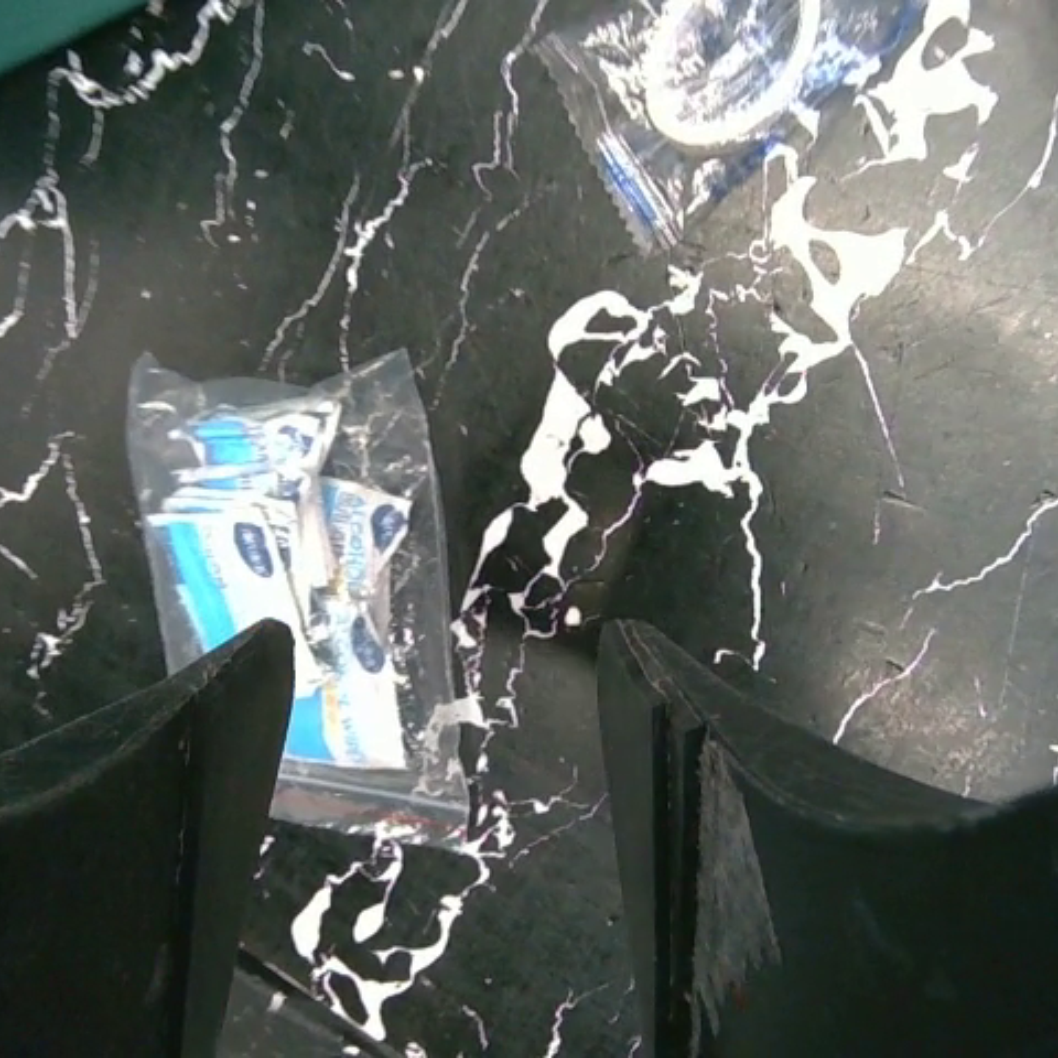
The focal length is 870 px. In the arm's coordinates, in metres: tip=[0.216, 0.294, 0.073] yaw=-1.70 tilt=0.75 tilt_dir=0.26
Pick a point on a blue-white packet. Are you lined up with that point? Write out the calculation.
Blue-white packet: at (682, 89)
Where the gripper would land if it went straight down: (535, 561)
Gap right in the image: about 0.031 m
Gap up in the image: about 0.099 m
Image right, in the arm's axes = (cos(yaw), sin(yaw)) = (cos(-1.70), sin(-1.70)) = (-0.129, -0.992)
Image up, in the arm's axes = (-sin(yaw), cos(yaw)) = (0.992, -0.129)
Move = gap right * image right + gap up * image up = 0.031 * (-0.129, -0.992) + 0.099 * (0.992, -0.129) = (0.094, -0.044) m
New position = tip + move = (0.216, 0.294) + (0.094, -0.044) = (0.310, 0.250) m
Length of the move = sqrt(0.094^2 + (-0.044)^2) = 0.104 m
Lined up (within 0.02 m)? 0.104 >= 0.02, so no
